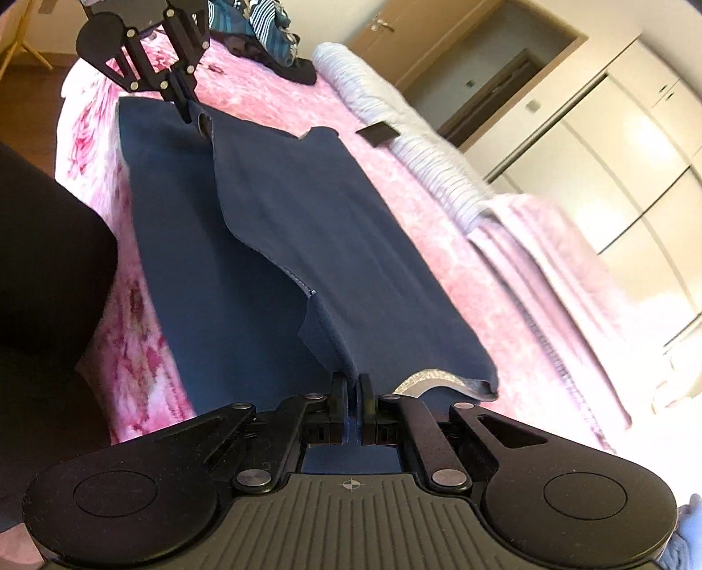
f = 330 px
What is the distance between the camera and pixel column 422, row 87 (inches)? 112.1 inches
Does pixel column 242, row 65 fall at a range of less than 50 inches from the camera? Yes
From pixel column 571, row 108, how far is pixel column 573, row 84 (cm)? 20.9 centimetres
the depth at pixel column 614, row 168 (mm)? 1597 millimetres
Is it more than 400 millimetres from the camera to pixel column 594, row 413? Yes
